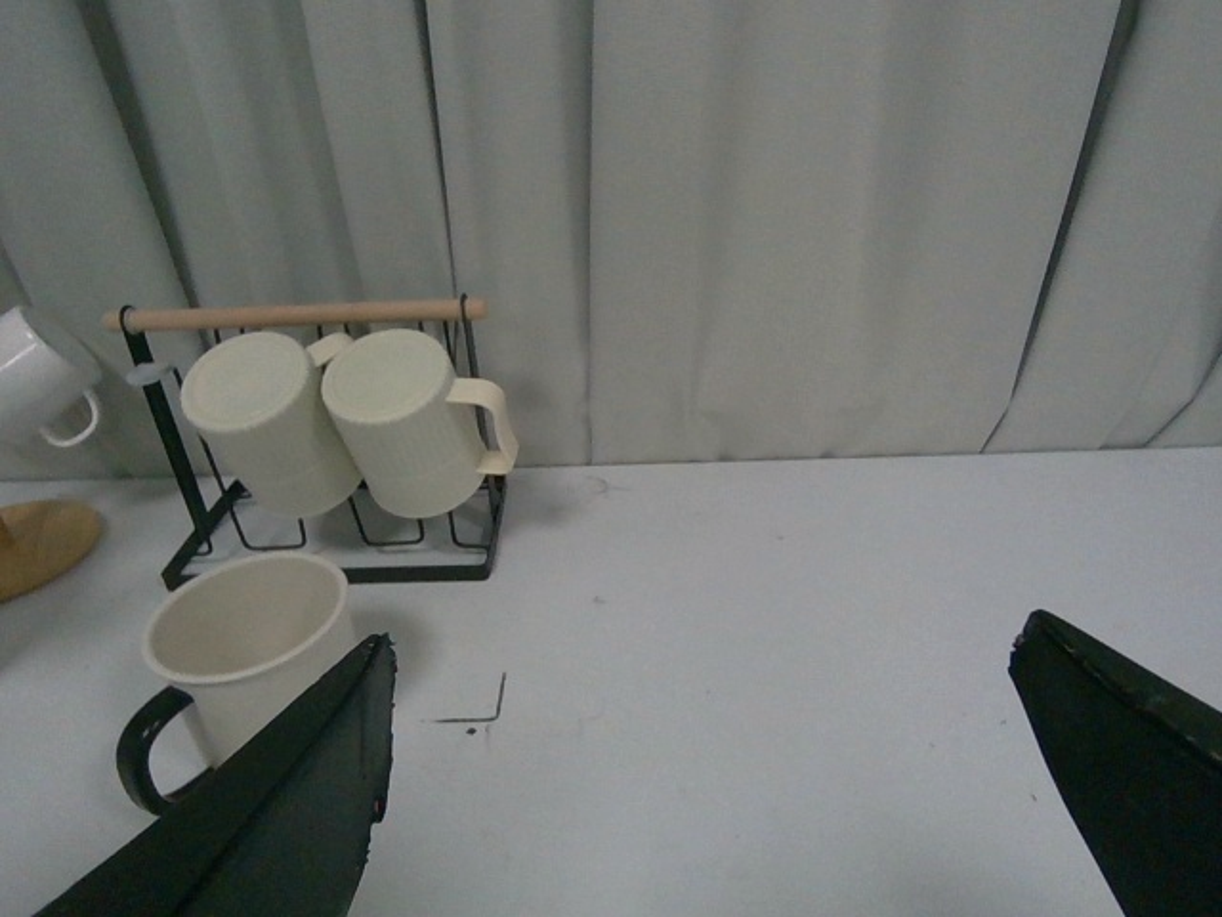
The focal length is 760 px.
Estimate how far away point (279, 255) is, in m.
0.517
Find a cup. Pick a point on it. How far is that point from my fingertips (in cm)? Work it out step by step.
Where the fingertips would meet: at (671, 638), depth ≈ 10.0 cm
Cup: at (48, 371), depth ≈ 49.0 cm
Ahead = object depth − fingertip depth = 49.0 − 10.0 = 39.0 cm
Right of the fingertips ≈ -37.4 cm
Down from the fingertips ≈ -8.5 cm
Total distance = √(ahead² + right² + down²) = √(39.0² + (-37.4)² + (-8.5)²) = 54.7 cm
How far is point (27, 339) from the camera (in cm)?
48.4
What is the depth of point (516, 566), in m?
0.536
